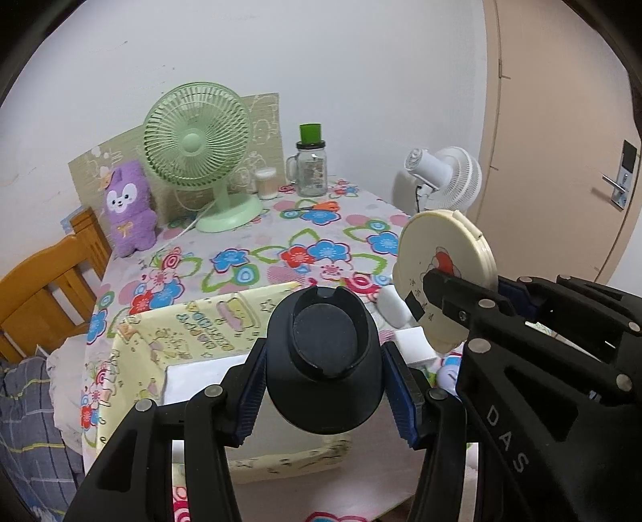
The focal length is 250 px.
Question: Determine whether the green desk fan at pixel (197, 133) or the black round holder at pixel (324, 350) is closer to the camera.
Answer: the black round holder

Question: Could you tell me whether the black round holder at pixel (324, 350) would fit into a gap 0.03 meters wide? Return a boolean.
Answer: false

